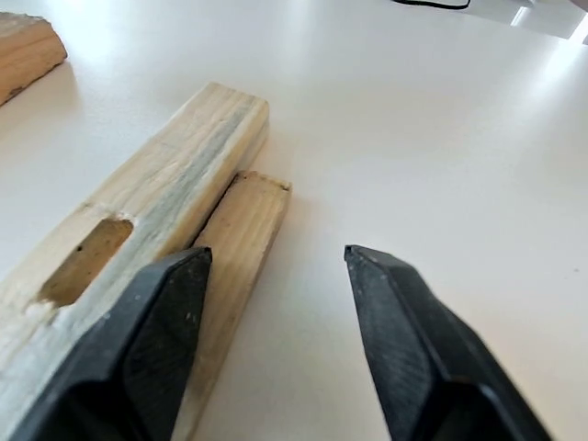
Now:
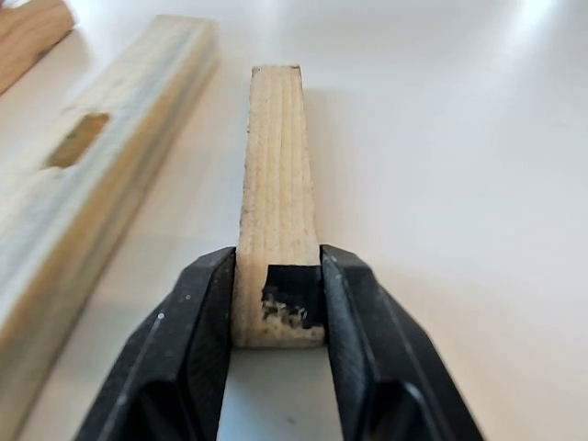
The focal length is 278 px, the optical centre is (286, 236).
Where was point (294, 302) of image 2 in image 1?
moved
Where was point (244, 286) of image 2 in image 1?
moved
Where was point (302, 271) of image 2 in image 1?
moved
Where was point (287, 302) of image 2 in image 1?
moved
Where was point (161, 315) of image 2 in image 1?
on the gripper
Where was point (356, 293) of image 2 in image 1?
on the gripper
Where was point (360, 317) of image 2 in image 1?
on the gripper
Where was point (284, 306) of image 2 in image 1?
out of view
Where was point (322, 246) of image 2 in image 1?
on the gripper
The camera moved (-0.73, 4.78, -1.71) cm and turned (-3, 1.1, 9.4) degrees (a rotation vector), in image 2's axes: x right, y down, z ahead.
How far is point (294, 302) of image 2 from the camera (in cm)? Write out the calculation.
Match in image 1: it moved, so can't triangulate
Depth by eye ≈ 8.2 cm
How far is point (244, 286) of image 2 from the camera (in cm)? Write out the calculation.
Match in image 1: it moved, so can't triangulate
Depth by eye ≈ 8.6 cm
